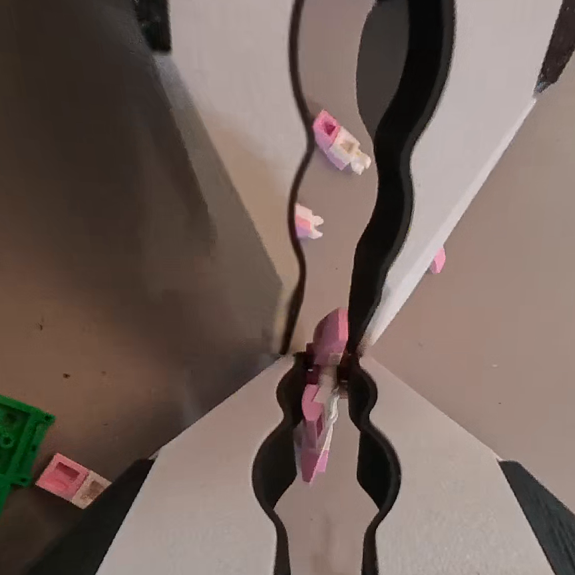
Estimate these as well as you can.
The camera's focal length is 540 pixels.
**Question:** So which is further, point <494, 483> or point <293, 293>?
**Answer:** point <293, 293>

**Question:** Depth-wise, how much farther is point <148, 83> than point <383, 385>?
**Answer:** 40 millimetres

**Question:** distance camera point <230, 445>
**Answer:** 96 millimetres

**Question:** Can you tell how far point <96, 33> is from the camera?
**Answer:** 150 millimetres

**Question:** distance from camera to point <86, 94>?
**Answer:** 144 millimetres

**Question:** What's the straight distance from point <148, 83> over to point <383, 385>?
**Answer:** 98 millimetres

